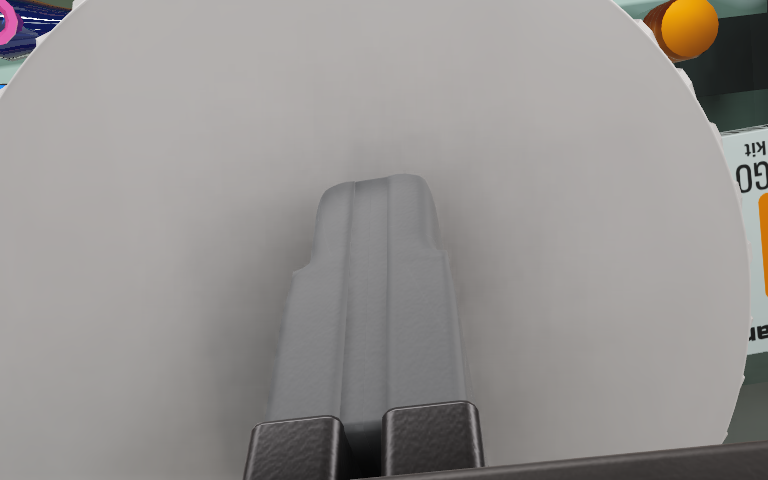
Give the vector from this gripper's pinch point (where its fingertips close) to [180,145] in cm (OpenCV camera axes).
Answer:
(-4.3, -2.2, 0.4)

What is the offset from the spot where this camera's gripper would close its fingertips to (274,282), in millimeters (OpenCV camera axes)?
(-25, 6, 10)

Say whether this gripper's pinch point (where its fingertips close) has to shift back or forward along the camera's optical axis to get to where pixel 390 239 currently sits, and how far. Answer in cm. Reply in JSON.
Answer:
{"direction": "back", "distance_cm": 2.7}

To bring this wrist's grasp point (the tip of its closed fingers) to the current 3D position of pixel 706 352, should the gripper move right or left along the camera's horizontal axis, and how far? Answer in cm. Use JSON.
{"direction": "right", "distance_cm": 7.1}

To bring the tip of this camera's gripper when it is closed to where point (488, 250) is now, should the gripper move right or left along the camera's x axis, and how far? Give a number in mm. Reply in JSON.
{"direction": "right", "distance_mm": 21}

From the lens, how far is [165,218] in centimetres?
13.8

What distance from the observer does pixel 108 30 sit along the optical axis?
13.2 cm

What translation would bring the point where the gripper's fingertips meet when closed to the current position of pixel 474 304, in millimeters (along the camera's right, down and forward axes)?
(18, 11, 13)

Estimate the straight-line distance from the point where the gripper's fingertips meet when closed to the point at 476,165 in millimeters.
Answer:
27

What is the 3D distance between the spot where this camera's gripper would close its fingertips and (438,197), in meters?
0.02

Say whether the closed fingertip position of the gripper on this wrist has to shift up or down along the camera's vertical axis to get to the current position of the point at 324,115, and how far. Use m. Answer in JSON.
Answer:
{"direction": "up", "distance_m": 0.028}

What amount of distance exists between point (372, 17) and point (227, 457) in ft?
0.33

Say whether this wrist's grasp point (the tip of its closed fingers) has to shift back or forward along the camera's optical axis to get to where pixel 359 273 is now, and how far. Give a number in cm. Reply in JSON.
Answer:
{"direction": "back", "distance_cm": 3.1}

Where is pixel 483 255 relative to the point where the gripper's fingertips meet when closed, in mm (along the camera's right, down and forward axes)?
(20, 1, 11)

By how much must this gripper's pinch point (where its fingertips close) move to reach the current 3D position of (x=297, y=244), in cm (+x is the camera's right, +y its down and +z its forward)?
(-2.0, -0.2, 0.9)

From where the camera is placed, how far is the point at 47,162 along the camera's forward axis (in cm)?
13.5

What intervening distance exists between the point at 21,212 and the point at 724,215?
0.15 metres

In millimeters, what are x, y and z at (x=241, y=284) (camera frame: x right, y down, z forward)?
(-30, 9, 141)

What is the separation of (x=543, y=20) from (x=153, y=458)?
0.12 m

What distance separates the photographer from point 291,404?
0.08 m
